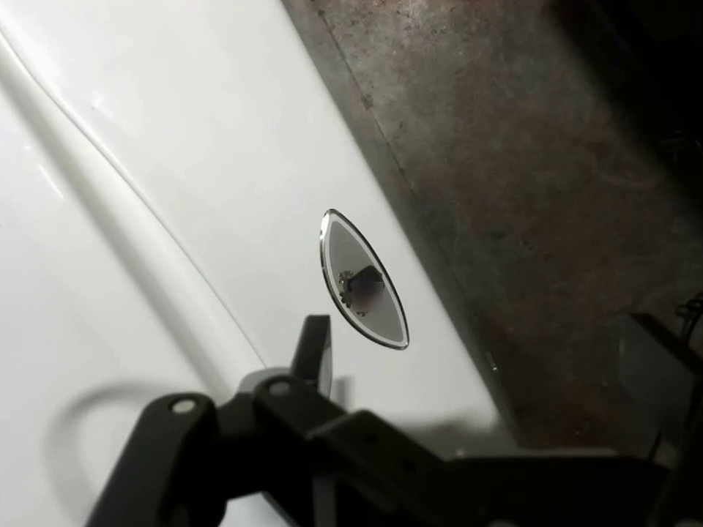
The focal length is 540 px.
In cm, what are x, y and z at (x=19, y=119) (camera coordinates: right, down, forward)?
(-15.6, -6.8, 26.2)

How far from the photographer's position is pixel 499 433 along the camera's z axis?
358 millimetres

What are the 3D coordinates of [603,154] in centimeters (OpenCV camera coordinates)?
(53.3, -23.1, 111.3)

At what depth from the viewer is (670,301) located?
3.877 ft

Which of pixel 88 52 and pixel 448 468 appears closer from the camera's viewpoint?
pixel 448 468

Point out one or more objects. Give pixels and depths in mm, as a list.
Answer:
- oval plate [365,282]: 319 mm

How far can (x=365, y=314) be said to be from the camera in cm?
31.9

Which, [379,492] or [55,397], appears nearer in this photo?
[379,492]

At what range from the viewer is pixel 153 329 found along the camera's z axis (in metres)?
0.28

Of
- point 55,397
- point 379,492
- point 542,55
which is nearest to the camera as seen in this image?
point 379,492

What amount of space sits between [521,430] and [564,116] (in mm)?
733

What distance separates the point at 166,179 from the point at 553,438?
1249 mm

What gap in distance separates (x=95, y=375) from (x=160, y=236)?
0.247 feet

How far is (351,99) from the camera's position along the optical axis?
3.670 ft

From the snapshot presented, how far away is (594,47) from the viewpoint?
1.06 meters

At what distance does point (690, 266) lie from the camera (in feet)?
3.80

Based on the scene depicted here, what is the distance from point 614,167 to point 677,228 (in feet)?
0.66

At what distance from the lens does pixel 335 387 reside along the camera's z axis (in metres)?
0.32
